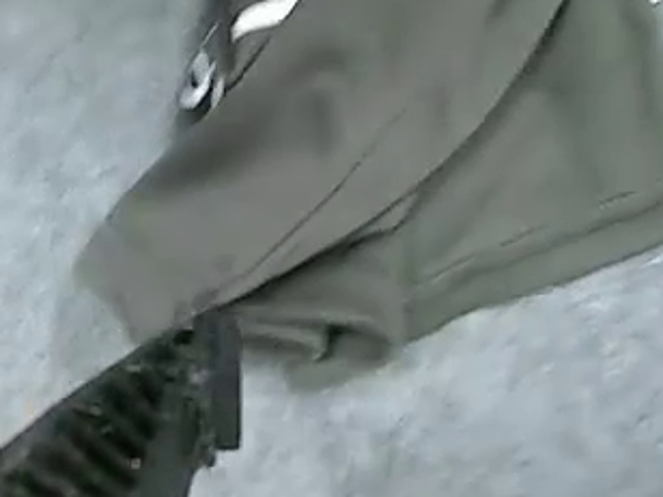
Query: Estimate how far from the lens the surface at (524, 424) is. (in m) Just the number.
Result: 0.294
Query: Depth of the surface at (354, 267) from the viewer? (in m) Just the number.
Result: 0.274
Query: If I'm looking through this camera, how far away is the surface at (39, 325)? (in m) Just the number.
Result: 0.262
